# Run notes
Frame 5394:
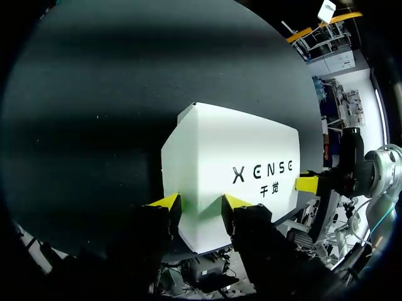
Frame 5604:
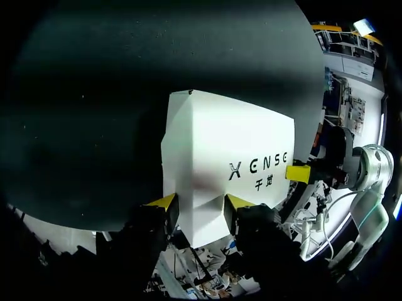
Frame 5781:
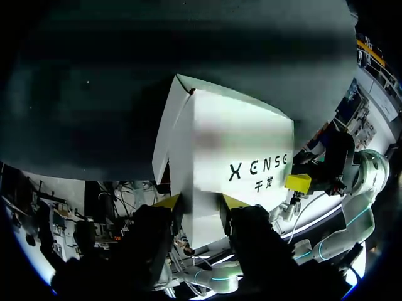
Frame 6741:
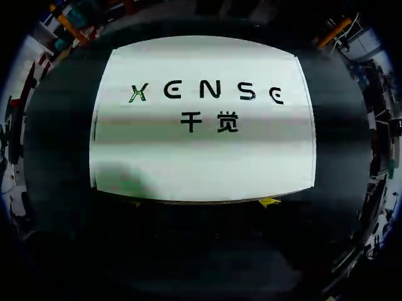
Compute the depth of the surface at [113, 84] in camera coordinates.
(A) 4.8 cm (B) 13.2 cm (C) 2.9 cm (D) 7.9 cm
(D) 7.9 cm
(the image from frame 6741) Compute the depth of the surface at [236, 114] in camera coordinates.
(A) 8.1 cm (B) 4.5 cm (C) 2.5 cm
(A) 8.1 cm
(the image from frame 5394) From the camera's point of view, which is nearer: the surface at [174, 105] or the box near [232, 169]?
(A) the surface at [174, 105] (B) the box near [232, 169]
(B) the box near [232, 169]
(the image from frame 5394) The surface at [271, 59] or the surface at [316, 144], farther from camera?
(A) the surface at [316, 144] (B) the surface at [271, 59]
(A) the surface at [316, 144]
